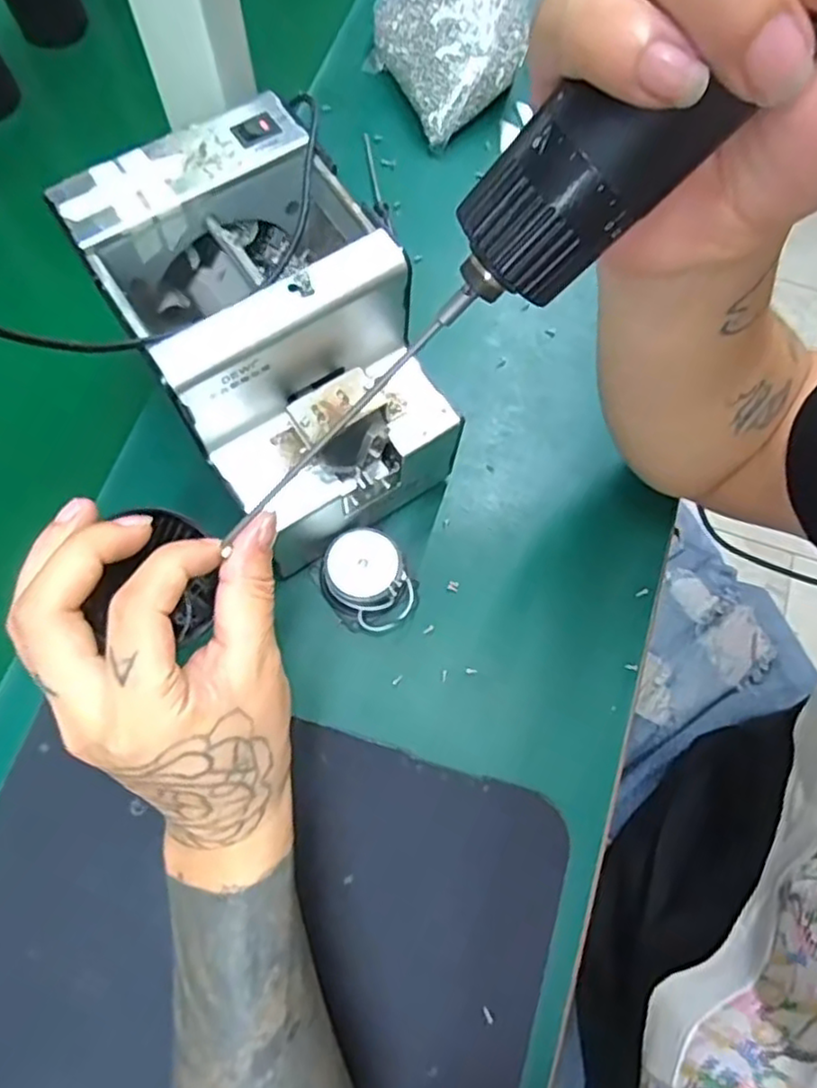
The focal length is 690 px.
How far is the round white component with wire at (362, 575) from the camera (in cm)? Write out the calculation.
Opposite edges: (368, 528), (368, 633)
True size ≈ 6.1 cm
Size in the image = 633 - 528 = 105 px
Distance = focal length * true size / size in the image = 690 * 6.1 / 105 = 40.1 cm
